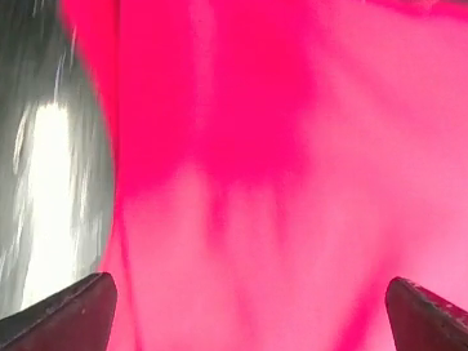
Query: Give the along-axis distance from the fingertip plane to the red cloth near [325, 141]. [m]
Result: Estimated 0.087 m.
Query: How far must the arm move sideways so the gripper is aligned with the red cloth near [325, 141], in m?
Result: Something like 0.031 m to the right.
